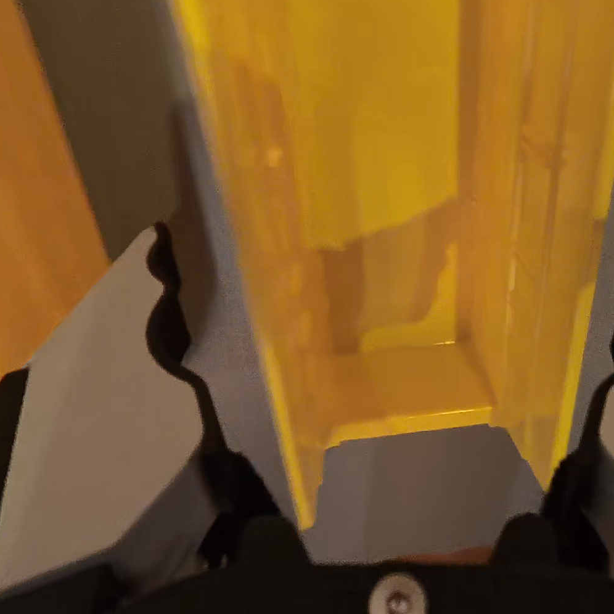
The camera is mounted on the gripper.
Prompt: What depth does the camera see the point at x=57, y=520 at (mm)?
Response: 71 mm

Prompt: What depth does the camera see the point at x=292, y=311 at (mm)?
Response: 187 mm

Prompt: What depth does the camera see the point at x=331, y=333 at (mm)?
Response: 275 mm

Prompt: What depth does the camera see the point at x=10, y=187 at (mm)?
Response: 177 mm

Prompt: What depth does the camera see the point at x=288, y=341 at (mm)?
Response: 180 mm

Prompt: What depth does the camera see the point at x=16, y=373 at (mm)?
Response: 94 mm

